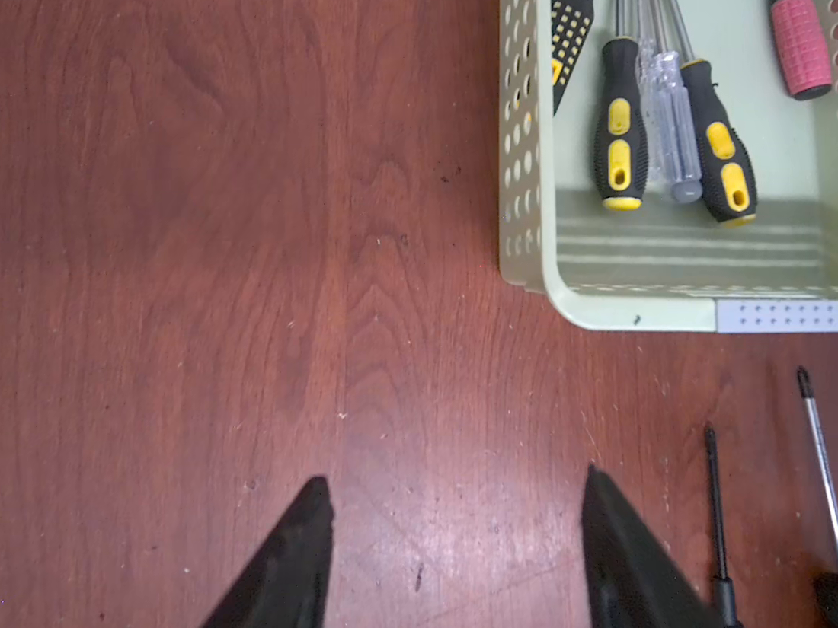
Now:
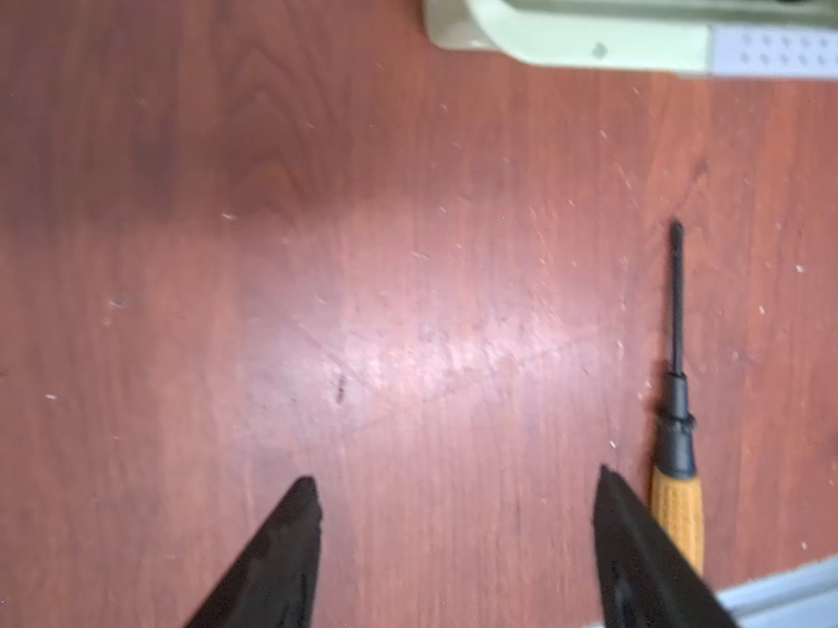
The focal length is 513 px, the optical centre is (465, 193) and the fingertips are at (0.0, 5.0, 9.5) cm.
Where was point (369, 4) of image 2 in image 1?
[458, 251]
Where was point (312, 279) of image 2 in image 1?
[402, 471]
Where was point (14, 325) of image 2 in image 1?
[171, 503]
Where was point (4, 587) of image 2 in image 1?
out of view
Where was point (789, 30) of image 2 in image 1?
[774, 301]
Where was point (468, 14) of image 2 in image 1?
[544, 290]
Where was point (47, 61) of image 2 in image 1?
[231, 294]
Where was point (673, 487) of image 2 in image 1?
out of view
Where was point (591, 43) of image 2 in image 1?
[629, 314]
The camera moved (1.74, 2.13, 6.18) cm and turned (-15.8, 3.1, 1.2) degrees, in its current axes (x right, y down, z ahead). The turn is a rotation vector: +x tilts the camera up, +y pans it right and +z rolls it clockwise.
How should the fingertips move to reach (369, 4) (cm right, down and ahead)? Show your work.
Same point in image 1: (458, 251)
Lens distortion: small, but non-square pixels can throw off triangulation
Depth ~ 18.6 cm
Right of the camera ~ -3.5 cm
Down from the camera ~ -6.4 cm
Offset = (right, down, depth) - fingertips = (-3.5, -6.4, 18.6) - (0.0, 5.0, 9.5) = (-3.5, -11.4, 9.1) cm
Is that point where the fingertips would close? no
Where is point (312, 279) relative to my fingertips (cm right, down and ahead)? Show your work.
Same point in image 1: (402, 471)
Lens distortion: small
With the camera's turn undone = (402, 471) rotated by (15.8, -3.1, -1.2) degrees = (385, 311)
Shift in x = 385 - 312 = 73 px
Pixels from centre = 385 - 465 = -80 px
Depth = (focal length * move right - pixels from centre * move ahead) / shift = (513 * 1.74 - (-80) * 6.18) / 73 = (892.62 - (-494.4)) / 73 = 1387.02 / 73 = 19.0 cm
Right of the camera ~ -5.7 cm
Down from the camera ~ 3.0 cm
Offset = (right, down, depth) - fingertips = (-5.7, 3.0, 19.0) - (0.0, 5.0, 9.5) = (-5.7, -2.0, 9.5) cm
Is that point where the fingertips would close? no
